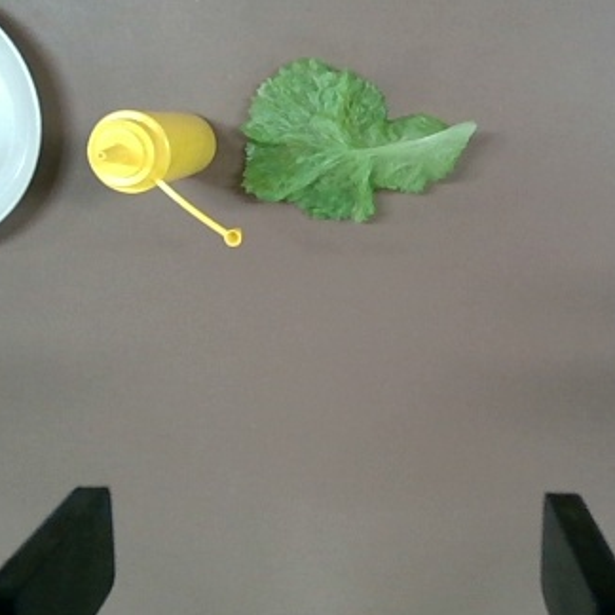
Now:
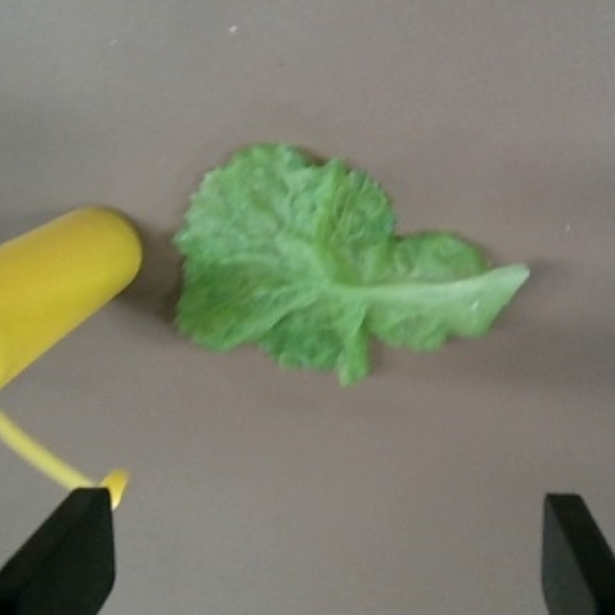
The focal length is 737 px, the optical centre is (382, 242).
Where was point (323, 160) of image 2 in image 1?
[338, 70]
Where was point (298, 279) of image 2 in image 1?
[327, 147]
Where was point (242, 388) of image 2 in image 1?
[286, 238]
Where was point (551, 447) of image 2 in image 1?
[501, 266]
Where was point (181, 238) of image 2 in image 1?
[246, 126]
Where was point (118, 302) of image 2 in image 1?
[199, 181]
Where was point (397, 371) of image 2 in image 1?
[393, 218]
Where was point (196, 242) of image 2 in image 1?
[257, 128]
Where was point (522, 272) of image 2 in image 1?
[472, 125]
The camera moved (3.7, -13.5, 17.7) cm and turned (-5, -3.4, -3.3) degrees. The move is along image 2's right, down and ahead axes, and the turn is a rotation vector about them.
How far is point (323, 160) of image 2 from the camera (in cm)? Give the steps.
Same point in image 1: (338, 70)
Lens distortion: small
Corrected for the turn = (338, 70) rotated by (5, 3.4, 3.3) degrees = (393, 0)
Parallax in y = 0 − 160 = -160 px
Pixels from centre = 0 − 242 = -242 px
Depth = (focal length × move down − pixels from centre × move ahead) / parallax = (737 × (-13.5) − (-242) × 17.7) / (-160) = (-9949.5 − (-4283.4)) / (-160) = -5666.1 / (-160) = 35.4 cm
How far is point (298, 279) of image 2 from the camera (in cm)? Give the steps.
Same point in image 1: (327, 147)
Lens distortion: small
Corrected for the turn = (327, 147) rotated by (5, 3.4, 3.3) degrees = (378, 79)
Parallax in y = 79 − 279 = -200 px
Pixels from centre = 79 − 242 = -163 px
Depth = (focal length × move down − pixels from centre × move ahead) / parallax = (737 × (-13.5) − (-163) × 17.7) / (-200) = (-9949.5 − (-2885.1)) / (-200) = -7064.4 / (-200) = 35.3 cm
